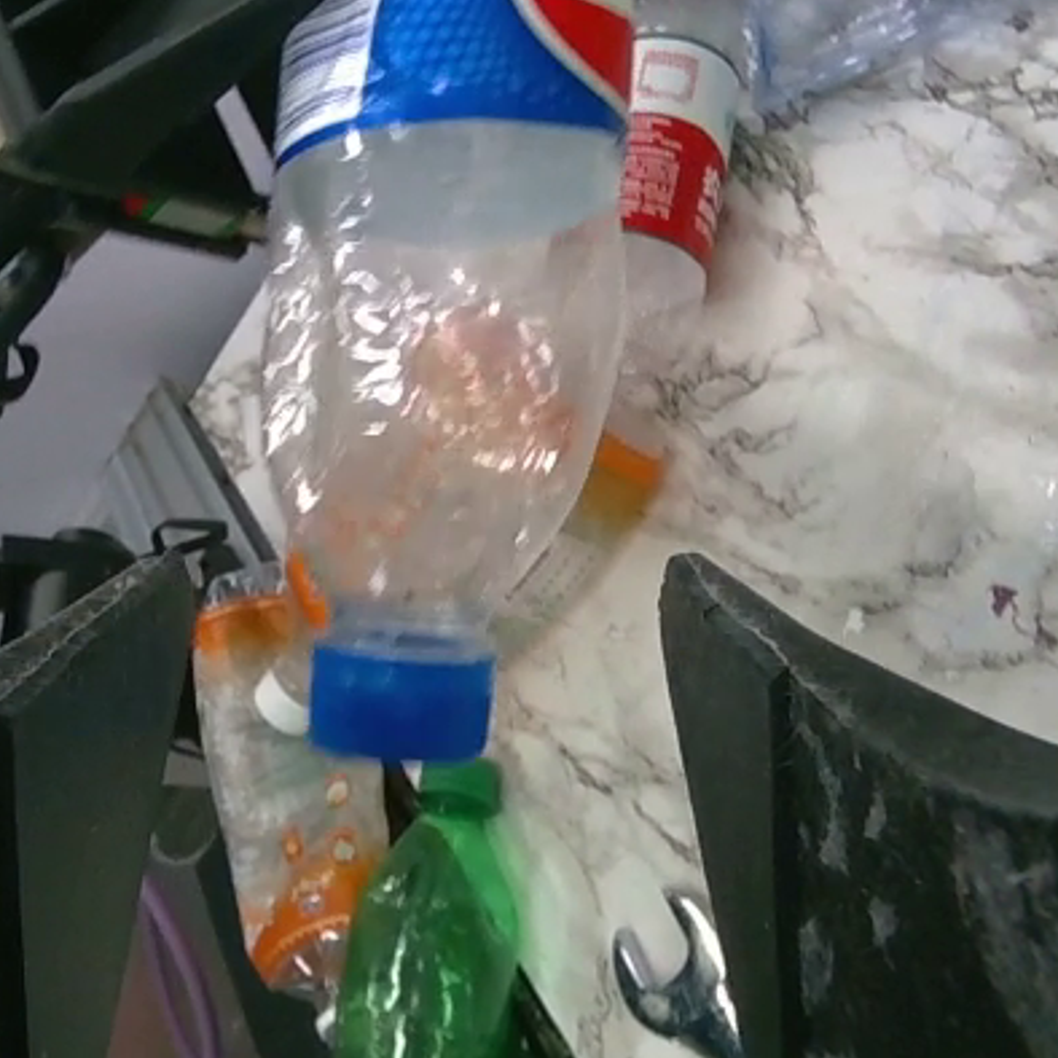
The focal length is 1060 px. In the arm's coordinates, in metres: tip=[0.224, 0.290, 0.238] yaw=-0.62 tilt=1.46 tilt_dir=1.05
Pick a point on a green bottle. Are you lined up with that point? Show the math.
Green bottle: at (433, 957)
Spot straight below the gripper: (476, 603)
Gap right in the picture ≈ -0.187 m
Gap up in the picture ≈ -0.022 m
Picture right, in the arm's axes = (cos(yaw), sin(yaw)) = (cos(-0.62), sin(-0.62)) = (0.814, -0.581)
Picture up, in the arm's axes = (-sin(yaw), cos(yaw)) = (0.581, 0.814)
Move = gap right × picture right + gap up × picture up = -0.187 × (0.814, -0.581) + (-0.022) × (0.581, 0.814) = (-0.165, 0.091) m
Goal = tip + move = (0.224, 0.290) + (-0.165, 0.091) = (0.059, 0.381) m
Distance to move = √((-0.165)² + 0.091²) = 0.188 m
Lined up (within 0.02 m)? 0.188 ≥ 0.02, so no
